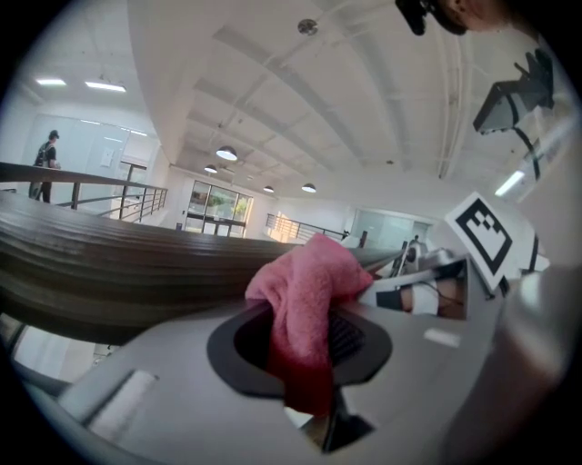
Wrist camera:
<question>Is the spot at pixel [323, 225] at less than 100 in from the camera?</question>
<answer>no</answer>
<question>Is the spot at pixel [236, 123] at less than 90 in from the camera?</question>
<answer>no</answer>
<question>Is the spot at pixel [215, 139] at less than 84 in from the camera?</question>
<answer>no</answer>
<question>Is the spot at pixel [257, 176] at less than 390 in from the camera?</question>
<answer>yes</answer>
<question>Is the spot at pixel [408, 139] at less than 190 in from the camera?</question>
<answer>yes</answer>
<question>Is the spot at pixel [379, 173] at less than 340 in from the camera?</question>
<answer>yes</answer>
